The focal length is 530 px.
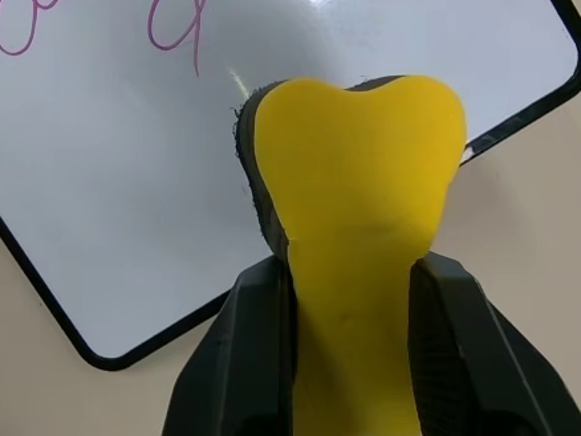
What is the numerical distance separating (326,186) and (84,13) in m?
0.130

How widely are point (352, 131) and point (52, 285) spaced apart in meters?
0.145

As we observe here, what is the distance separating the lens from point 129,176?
18.2 centimetres

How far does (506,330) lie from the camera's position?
7.2 cm

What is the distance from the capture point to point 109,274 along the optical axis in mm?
185

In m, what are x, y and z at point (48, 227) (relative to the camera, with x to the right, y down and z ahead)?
(-0.086, 0.003, 0.186)

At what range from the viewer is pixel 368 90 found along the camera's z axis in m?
0.088

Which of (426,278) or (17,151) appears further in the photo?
(17,151)

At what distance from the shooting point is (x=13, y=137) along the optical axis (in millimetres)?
182

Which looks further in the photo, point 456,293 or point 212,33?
point 212,33

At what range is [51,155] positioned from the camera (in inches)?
7.19

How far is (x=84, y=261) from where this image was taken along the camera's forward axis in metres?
0.186

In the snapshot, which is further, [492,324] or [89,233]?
[89,233]

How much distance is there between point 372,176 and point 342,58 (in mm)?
86

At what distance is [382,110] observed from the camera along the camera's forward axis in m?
0.087

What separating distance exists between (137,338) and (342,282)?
124 mm

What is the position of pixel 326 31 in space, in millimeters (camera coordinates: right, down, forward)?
(11, -57, 160)

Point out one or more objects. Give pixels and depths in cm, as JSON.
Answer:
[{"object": "eraser", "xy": [358, 263], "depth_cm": 8.6}]
